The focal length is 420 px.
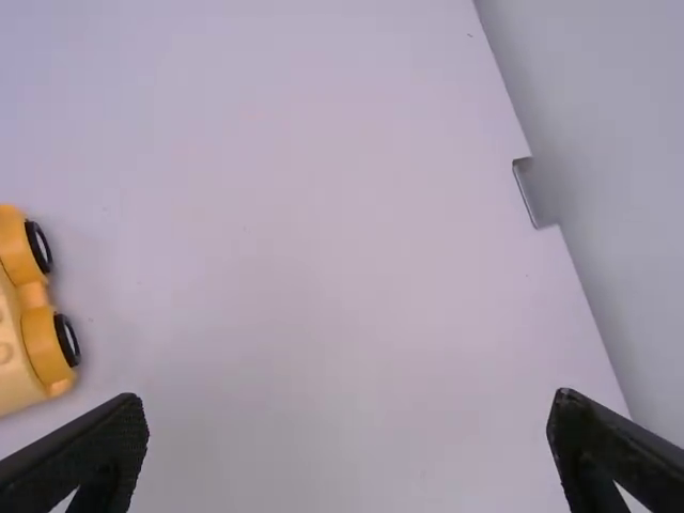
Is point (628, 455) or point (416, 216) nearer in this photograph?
point (628, 455)

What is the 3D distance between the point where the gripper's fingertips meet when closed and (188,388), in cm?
16.3

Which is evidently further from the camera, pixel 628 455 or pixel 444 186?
pixel 444 186

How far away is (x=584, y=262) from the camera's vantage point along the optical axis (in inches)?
15.02

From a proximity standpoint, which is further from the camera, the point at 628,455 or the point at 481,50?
the point at 481,50

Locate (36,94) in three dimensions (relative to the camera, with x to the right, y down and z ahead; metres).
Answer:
(-0.172, -0.094, 0.233)

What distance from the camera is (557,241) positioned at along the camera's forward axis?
1.211ft

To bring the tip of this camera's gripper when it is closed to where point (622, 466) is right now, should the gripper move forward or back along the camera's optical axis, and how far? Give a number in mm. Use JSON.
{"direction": "back", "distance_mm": 25}

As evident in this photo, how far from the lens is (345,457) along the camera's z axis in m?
0.253

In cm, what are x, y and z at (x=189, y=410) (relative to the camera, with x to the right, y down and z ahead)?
(-8.4, 8.1, 22.7)

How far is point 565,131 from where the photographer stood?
371mm

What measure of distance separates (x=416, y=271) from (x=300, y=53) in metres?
0.181

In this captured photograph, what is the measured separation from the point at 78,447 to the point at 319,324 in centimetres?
19.7

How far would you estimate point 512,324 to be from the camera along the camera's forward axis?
32.7 centimetres

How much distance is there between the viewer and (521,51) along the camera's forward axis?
39.3cm

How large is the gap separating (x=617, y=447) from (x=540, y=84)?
391 mm

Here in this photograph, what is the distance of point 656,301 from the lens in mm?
336

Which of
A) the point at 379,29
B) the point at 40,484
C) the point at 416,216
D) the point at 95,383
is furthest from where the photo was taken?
the point at 379,29

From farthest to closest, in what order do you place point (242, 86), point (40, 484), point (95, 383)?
point (242, 86)
point (95, 383)
point (40, 484)

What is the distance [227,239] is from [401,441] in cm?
17.0

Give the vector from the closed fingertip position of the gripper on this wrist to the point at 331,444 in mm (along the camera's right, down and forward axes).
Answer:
(-8, 75, 157)

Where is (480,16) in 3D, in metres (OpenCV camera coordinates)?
(0.139, -0.248, 0.421)

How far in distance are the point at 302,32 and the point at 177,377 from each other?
0.257 m

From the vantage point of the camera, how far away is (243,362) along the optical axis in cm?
24.4

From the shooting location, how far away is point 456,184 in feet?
1.108

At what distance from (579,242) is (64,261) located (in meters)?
0.398

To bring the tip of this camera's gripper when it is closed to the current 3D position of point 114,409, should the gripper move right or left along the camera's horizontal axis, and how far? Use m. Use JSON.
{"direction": "left", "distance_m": 0.047}
